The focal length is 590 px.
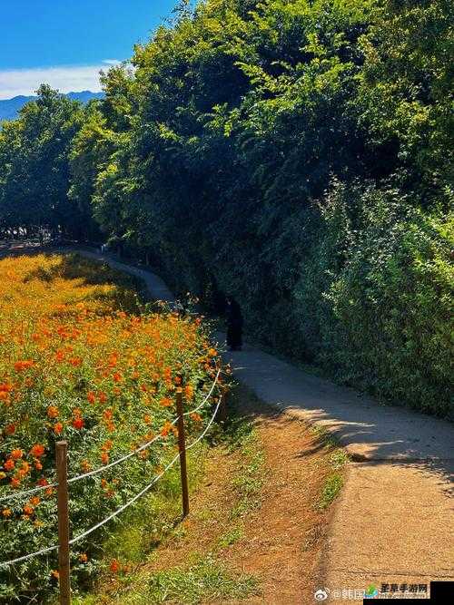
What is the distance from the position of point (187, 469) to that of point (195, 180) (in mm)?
13063

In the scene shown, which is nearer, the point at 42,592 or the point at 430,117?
the point at 42,592

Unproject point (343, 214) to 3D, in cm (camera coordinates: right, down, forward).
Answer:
(240, -181, 1211)

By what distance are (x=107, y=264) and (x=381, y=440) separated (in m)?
32.4

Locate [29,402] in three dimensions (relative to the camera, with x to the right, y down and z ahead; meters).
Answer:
(-1.98, 1.00, 5.90)

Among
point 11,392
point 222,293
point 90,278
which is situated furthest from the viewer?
point 90,278

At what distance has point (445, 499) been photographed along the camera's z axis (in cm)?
530

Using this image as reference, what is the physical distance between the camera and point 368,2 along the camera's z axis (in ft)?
53.0

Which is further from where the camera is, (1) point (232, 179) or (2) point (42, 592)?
(1) point (232, 179)

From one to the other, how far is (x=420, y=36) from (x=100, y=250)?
46009mm

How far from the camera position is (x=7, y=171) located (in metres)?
66.6

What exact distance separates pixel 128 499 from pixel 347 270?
6.19 m

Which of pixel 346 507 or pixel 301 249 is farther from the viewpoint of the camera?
pixel 301 249

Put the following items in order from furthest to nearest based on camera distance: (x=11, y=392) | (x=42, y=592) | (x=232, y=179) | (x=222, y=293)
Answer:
1. (x=222, y=293)
2. (x=232, y=179)
3. (x=11, y=392)
4. (x=42, y=592)

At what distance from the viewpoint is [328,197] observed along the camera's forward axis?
516 inches

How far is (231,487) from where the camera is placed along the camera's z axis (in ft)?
24.2

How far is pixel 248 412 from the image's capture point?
411 inches

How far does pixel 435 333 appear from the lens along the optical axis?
8.26 meters

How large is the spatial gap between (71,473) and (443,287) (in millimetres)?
5410

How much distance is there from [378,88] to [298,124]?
204 cm

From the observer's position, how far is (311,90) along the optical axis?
1432 cm

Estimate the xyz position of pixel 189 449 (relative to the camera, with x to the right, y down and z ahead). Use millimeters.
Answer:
(-535, 2088, 8344)

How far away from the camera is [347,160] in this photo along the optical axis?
14.5 meters
